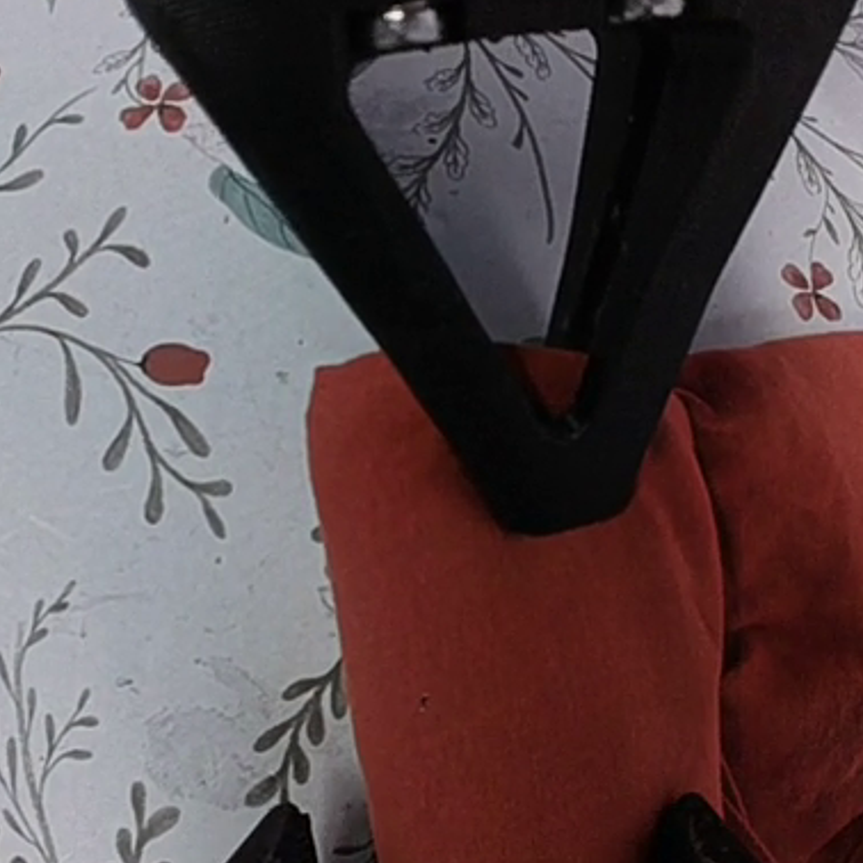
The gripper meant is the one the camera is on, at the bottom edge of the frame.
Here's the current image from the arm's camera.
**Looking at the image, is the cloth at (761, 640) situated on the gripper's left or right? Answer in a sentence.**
With respect to the fingers, the cloth is located on the right.

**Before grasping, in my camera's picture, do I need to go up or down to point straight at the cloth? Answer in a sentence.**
Seen from the hand camera, aiming at the cloth calls for a shift up.

